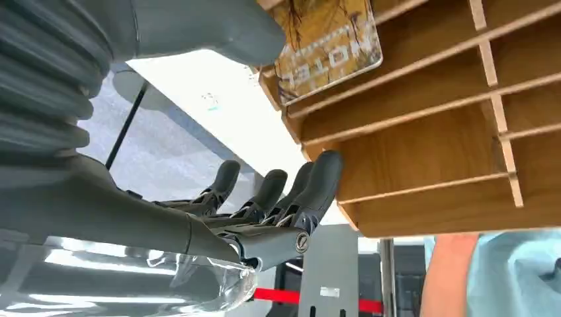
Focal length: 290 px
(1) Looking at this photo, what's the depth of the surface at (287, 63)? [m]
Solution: 0.150 metres
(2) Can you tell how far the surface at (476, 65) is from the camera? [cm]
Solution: 13.7 centimetres
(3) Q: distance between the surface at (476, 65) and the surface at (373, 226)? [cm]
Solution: 12.4 centimetres
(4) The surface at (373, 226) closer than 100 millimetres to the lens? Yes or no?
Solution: no
